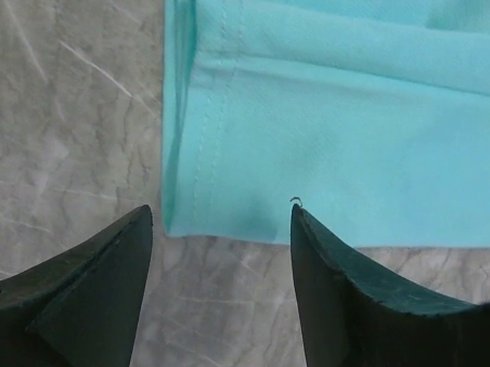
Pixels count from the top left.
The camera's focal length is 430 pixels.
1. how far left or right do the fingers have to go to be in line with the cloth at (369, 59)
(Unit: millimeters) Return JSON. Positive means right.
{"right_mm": 60}
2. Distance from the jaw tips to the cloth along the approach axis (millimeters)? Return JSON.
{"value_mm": 63}
